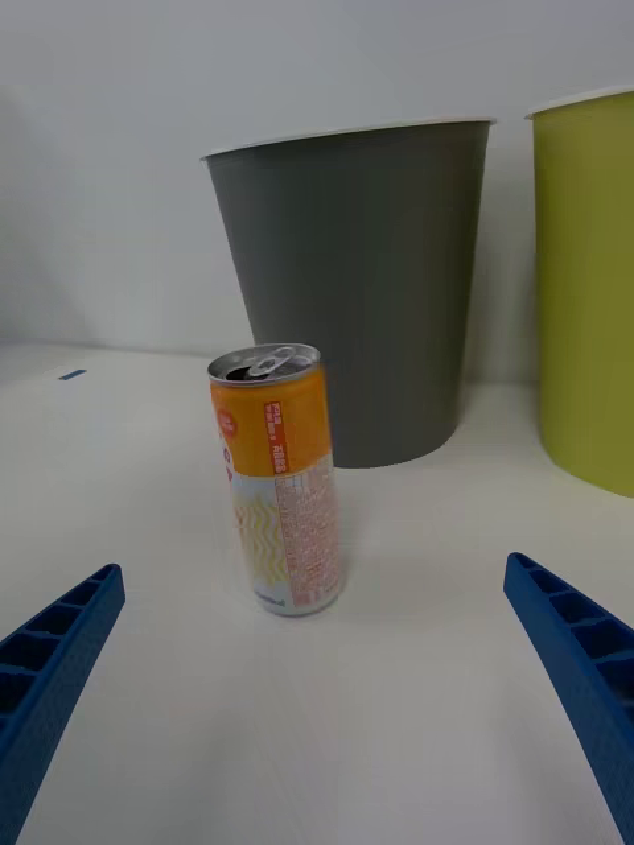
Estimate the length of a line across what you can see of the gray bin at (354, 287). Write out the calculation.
Actual size ≈ 22.7 cm
Opposite edges: (347, 132), (385, 465)
Size in pixels = √((385 − 347)² + (465 − 132)²) = 335 px
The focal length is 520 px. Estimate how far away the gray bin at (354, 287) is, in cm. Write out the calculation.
Depth = focal length × actual size ÷ size in pixels = 520 × 22.7 ÷ 335 = 35.2 cm
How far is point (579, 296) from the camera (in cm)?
30.6
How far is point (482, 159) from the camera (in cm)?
33.5
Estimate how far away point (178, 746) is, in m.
0.214
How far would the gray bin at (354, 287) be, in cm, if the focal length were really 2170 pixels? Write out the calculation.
Depth = focal length × actual size ÷ size in pixels = 2170 × 22.7 ÷ 335 = 147.0 cm
